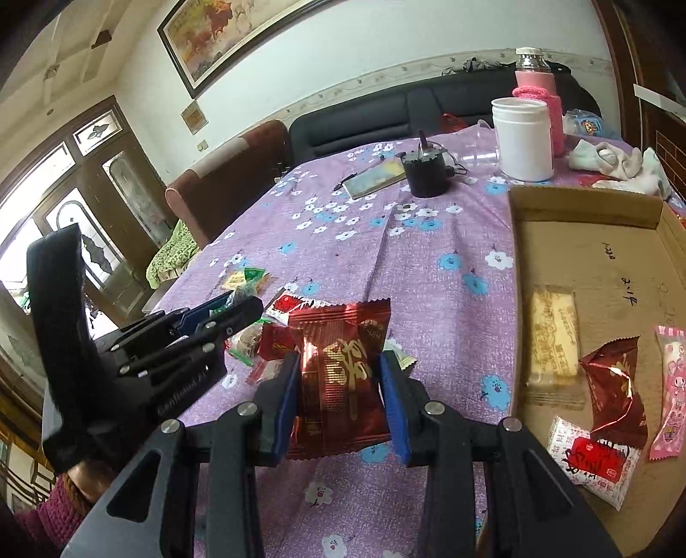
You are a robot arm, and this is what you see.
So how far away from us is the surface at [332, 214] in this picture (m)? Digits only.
0.396
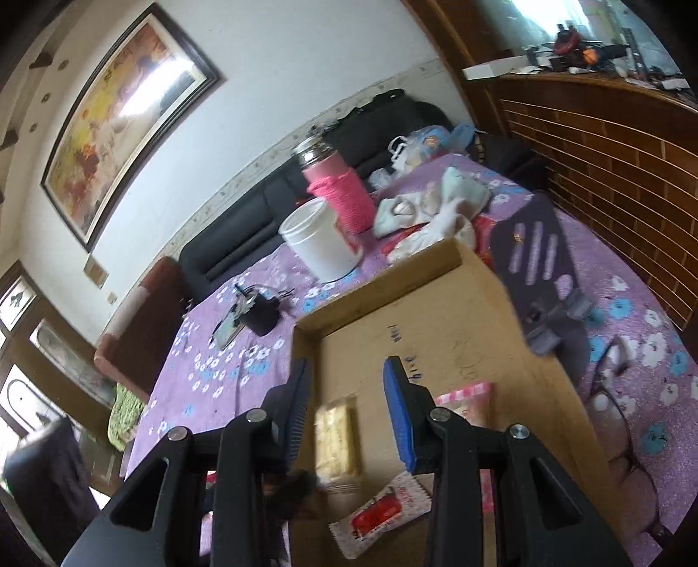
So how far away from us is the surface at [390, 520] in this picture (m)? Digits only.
0.133
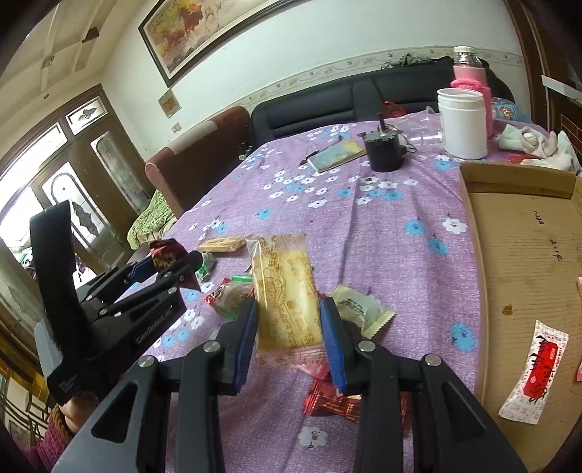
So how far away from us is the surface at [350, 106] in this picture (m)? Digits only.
1.157
